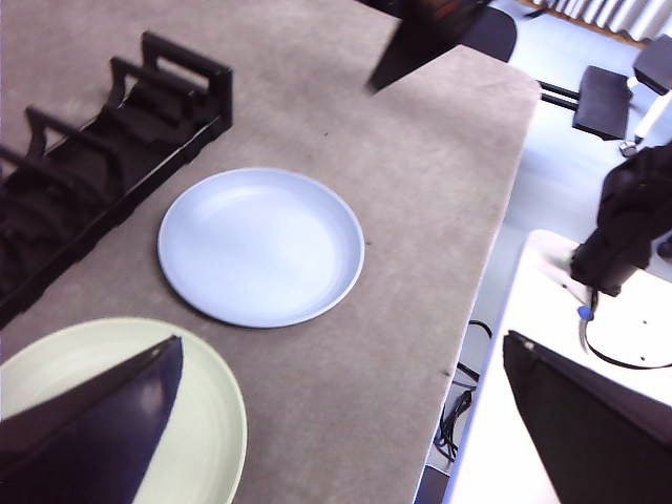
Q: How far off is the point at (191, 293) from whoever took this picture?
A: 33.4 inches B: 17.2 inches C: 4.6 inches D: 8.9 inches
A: B
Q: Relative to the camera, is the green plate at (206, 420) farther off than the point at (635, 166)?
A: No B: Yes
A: A
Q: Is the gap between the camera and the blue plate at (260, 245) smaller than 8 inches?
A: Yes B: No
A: B
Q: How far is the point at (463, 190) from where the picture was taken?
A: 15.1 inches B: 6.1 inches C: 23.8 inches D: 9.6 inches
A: C
